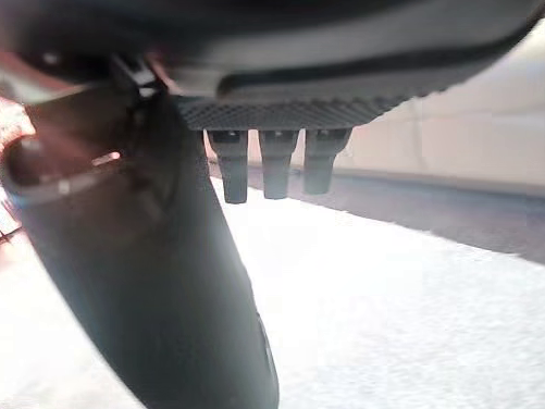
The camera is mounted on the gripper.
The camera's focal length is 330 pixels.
Query: Tell me which of the spot at 431,287 and the spot at 536,289 sits nearer to the lens. Answer in a sentence.
Result: The closer one is the spot at 536,289.
Query: Looking at this photo, what's the depth of the spot at 541,315, in mm? Answer in a sentence.
Result: The camera is 476 mm from the spot at 541,315.
Query: From where the camera stands, is the spot at 199,321 or the spot at 407,387 closer? Answer in a sentence.
Result: It looks like the spot at 199,321 is nearer.
Query: Report the point-to-point distance between the spot at 483,400 and the spot at 199,321. Measure in mm. Tell me briefly.
Result: 489 mm
Query: What is the true 3D distance from the spot at 407,387 to the spot at 541,315, in mm? Answer in a sentence.
Result: The distance is about 212 mm.
